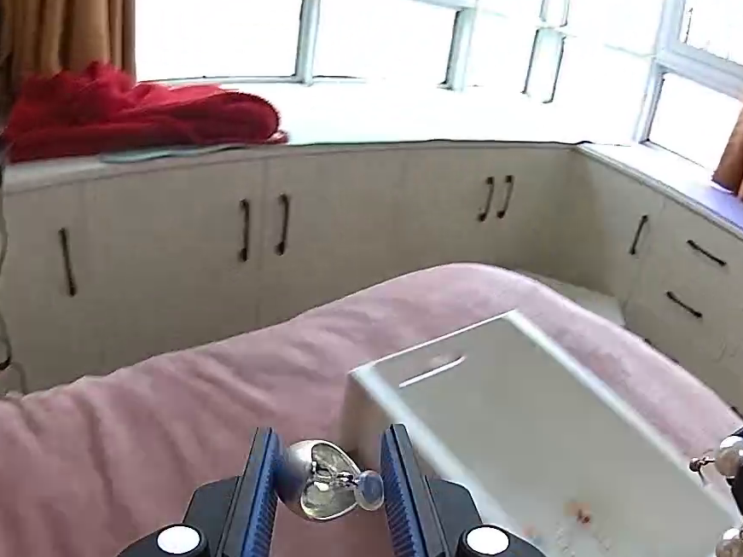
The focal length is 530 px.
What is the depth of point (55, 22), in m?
0.873
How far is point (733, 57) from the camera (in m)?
1.337
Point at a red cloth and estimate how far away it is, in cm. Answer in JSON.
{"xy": [137, 113], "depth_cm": 86.6}
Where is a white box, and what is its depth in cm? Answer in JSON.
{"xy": [531, 408], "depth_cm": 45.1}
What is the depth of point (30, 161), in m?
0.797
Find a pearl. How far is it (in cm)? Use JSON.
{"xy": [322, 482], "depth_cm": 11.0}
